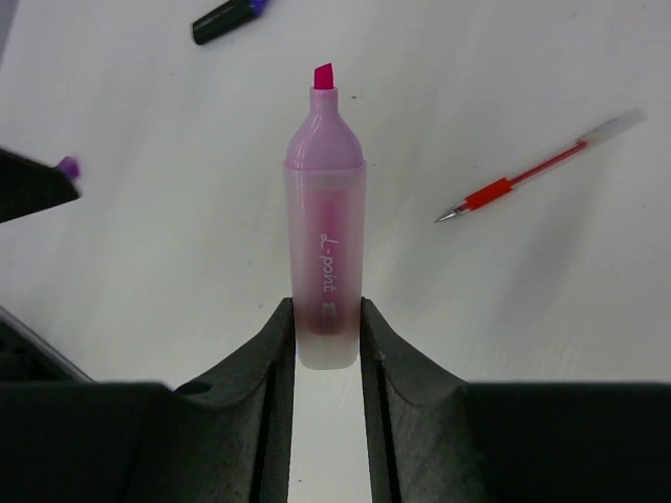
Suppose the camera faces due south. Is the dark purple-black pen seen at x=225, y=19 on the west or east side of the pale pink plastic marker pen seen at x=326, y=232?
east
If you stood behind the lens, would the thin red pen seen at x=535, y=173 be on your right compared to the pale pink plastic marker pen seen at x=326, y=232?
yes
In Hebrew reading order, which of the thin red pen seen at x=535, y=173 or the dark purple-black pen seen at x=225, y=19 would be read first?
the thin red pen
A robot reported the dark purple-black pen seen at x=225, y=19 as the more distant object compared with the pale pink plastic marker pen seen at x=326, y=232. Was that report accurate?
yes
